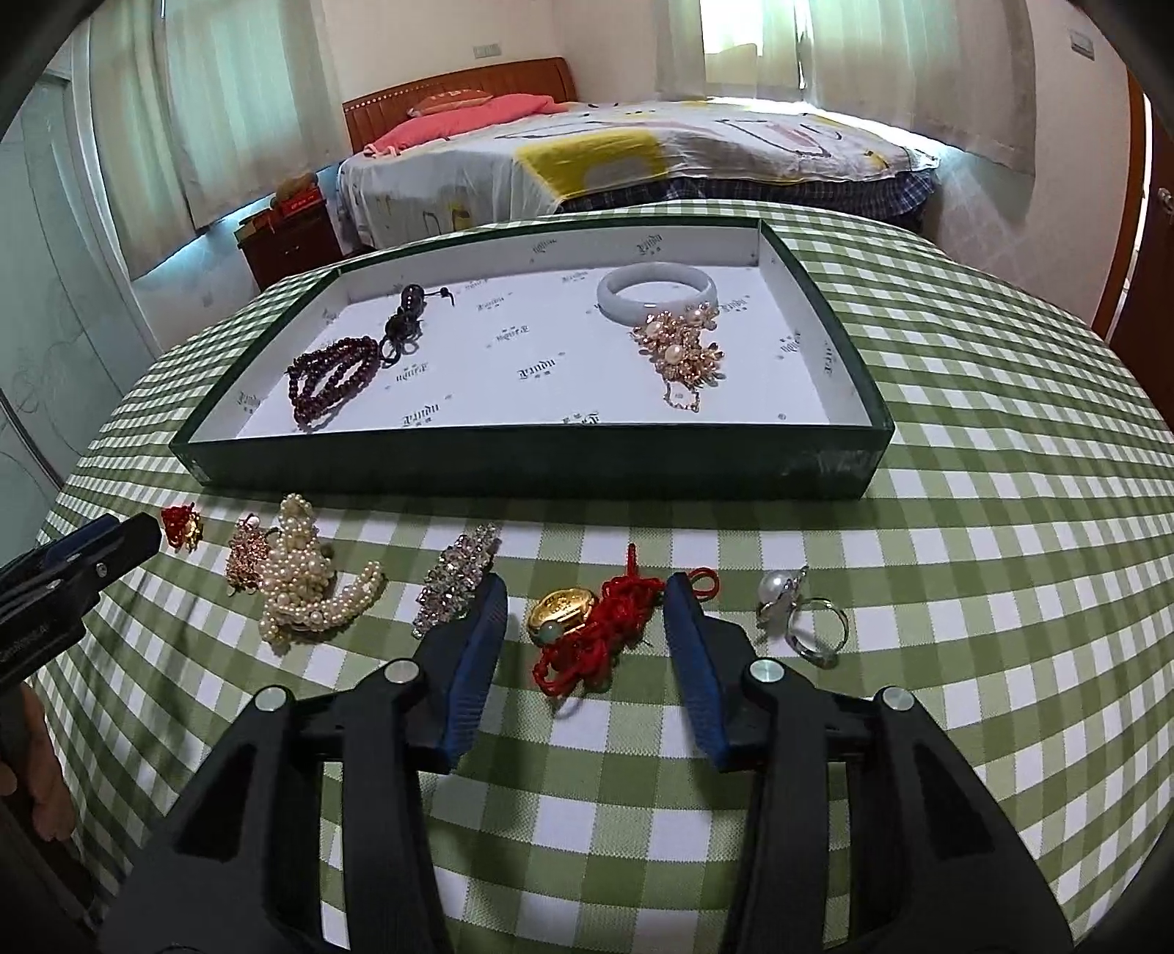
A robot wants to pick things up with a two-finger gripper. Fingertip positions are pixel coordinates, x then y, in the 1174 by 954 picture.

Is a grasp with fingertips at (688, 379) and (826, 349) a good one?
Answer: No

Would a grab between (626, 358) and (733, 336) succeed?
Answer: Yes

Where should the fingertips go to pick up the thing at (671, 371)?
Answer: [[630, 359], [729, 335]]

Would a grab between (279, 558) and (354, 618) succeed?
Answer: Yes

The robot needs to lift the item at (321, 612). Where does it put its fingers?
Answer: [[269, 546], [374, 637]]

